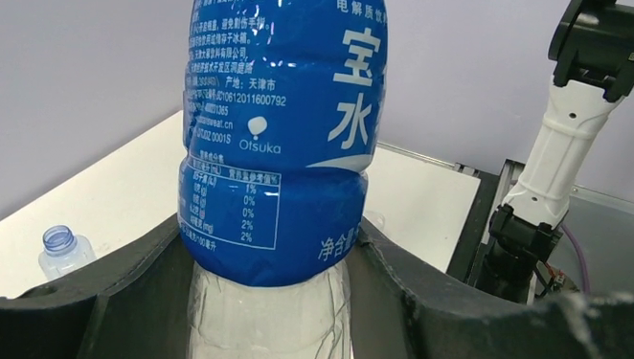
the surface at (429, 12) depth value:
78 centimetres
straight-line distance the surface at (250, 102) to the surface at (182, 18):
95 centimetres
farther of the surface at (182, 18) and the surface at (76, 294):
The surface at (182, 18)
